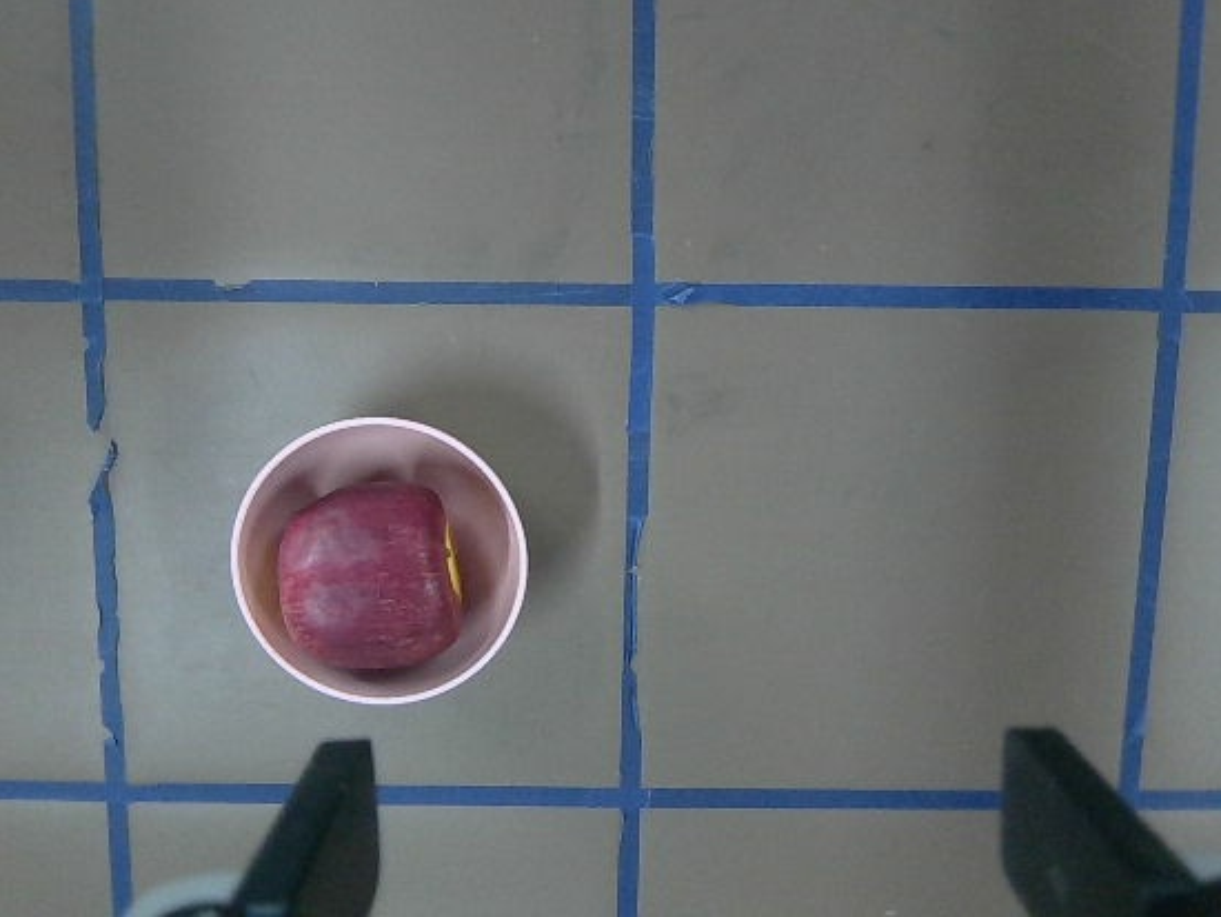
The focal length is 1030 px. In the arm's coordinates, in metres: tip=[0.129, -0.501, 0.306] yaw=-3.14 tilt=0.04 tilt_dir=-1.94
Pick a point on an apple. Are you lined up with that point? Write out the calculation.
Apple: at (371, 596)
Where the gripper would land: (629, 470)
Offset right in the picture ≈ -0.103 m
Offset up in the picture ≈ -0.037 m
Picture right, in the arm's axes = (cos(yaw), sin(yaw)) = (cos(-3.14), sin(-3.14)) = (-1.000, -0.002)
Picture up, in the arm's axes = (-sin(yaw), cos(yaw)) = (0.002, -1.000)
Move = offset right * picture right + offset up * picture up = -0.103 * (-1.000, -0.002) + (-0.037) * (0.002, -1.000) = (0.103, 0.037) m
Goal = tip + move = (0.129, -0.501) + (0.103, 0.037) = (0.232, -0.464) m
Distance to move = sqrt(0.103^2 + 0.037^2) = 0.109 m
Lined up (within 0.02 m)? 0.109 >= 0.02, so no
